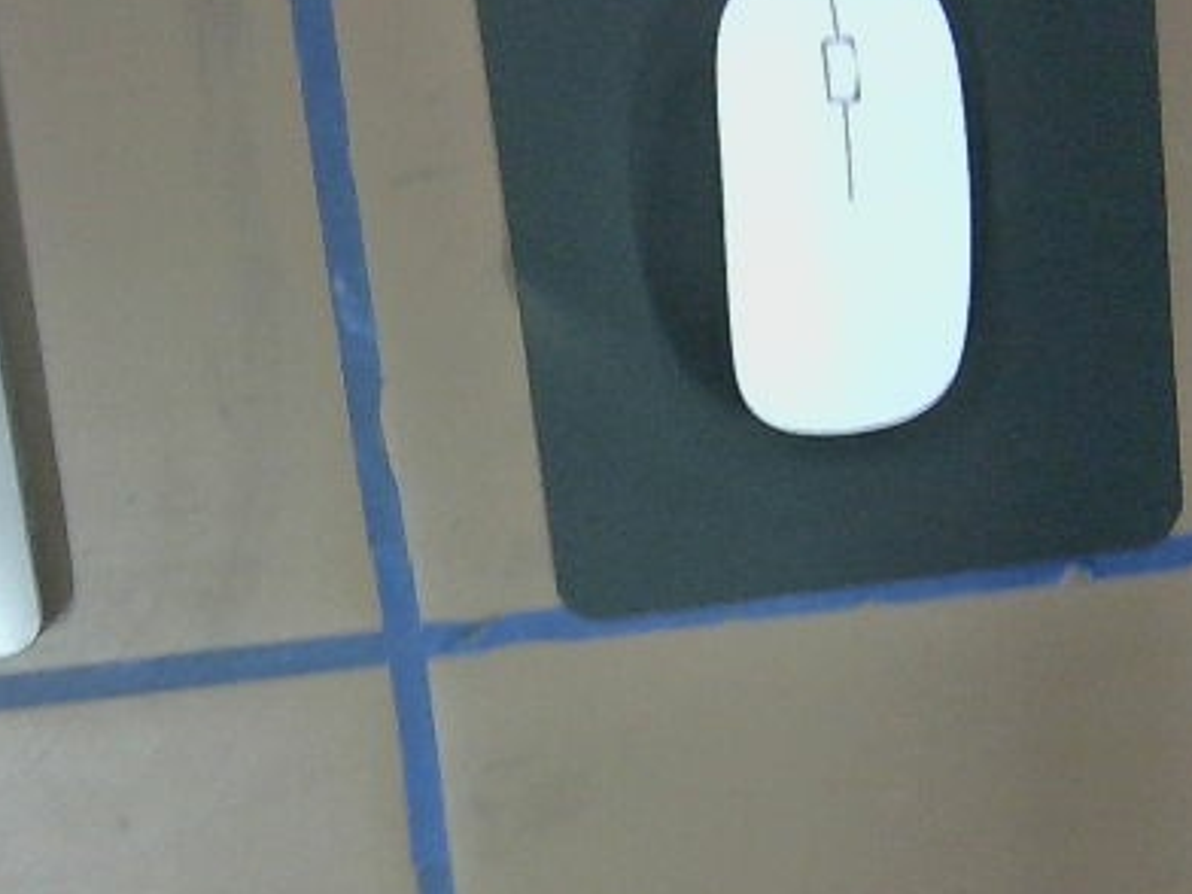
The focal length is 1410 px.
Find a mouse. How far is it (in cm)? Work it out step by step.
Position in the image: (840, 89)
Opposite edges: (721, 201), (967, 190)
Apparent size = sqrt((967 - 721)**2 + (201 - 190)**2) = 246 px
Physical size ~ 5.8 cm
Distance from the camera = focal length * physical size / apparent size = 1410 * 5.8 / 246 = 33.2 cm
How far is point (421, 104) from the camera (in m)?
0.347
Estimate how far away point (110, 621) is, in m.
0.369
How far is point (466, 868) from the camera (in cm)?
38.3
